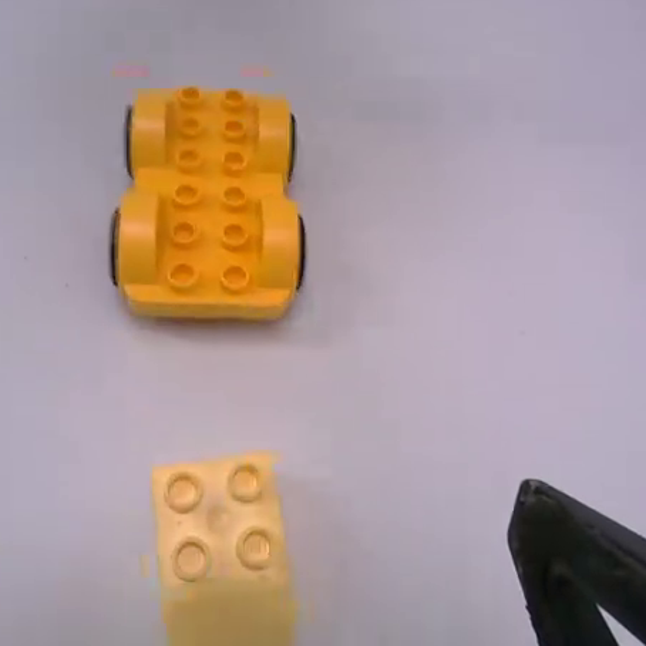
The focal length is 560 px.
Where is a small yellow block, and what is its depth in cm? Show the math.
Pixel: (224, 534)
Opposite edges: (158, 558), (284, 548)
Size in the image = √((284 − 158)² + (558 − 548)²) = 126 px
True size ≈ 3.1 cm
Distance = focal length × true size ÷ size in the image = 560 × 3.1 ÷ 126 = 13.8 cm
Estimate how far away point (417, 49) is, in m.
0.27
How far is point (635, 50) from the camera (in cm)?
28.2
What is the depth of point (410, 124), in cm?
24.3
